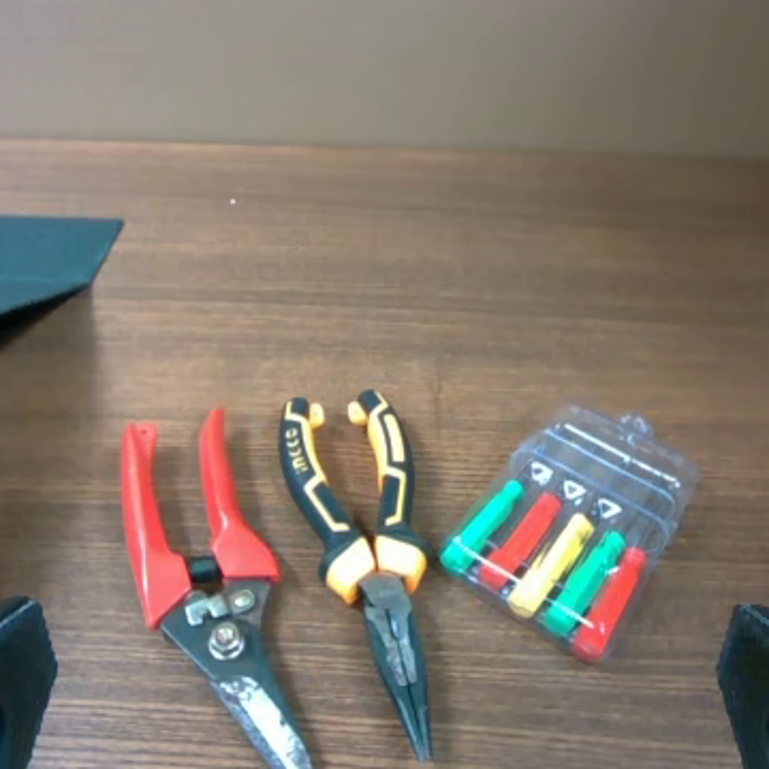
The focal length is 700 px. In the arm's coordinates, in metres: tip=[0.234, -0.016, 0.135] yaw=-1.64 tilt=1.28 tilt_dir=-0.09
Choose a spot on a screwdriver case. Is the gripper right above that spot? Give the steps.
Screwdriver case: pixel (554, 547)
Where the gripper would land: below the image
Gap right in the image ≈ 0.075 m
Gap up in the image ≈ 0.117 m
Image right, in the arm's axes = (cos(yaw), sin(yaw)) = (cos(-1.64), sin(-1.64)) = (-0.069, -0.998)
Image up, in the arm's axes = (-sin(yaw), cos(yaw)) = (0.998, -0.069)
Move = gap right × image right + gap up × image up = 0.075 × (-0.069, -0.998) + 0.117 × (0.998, -0.069) = (0.112, -0.083) m
New position = tip + move = (0.234, -0.016) + (0.112, -0.083) = (0.346, -0.099) m
Length of the move = √(0.112² + (-0.083)²) = 0.139 m
Lined up (within 0.02 m)? 0.139 ≥ 0.02, so no
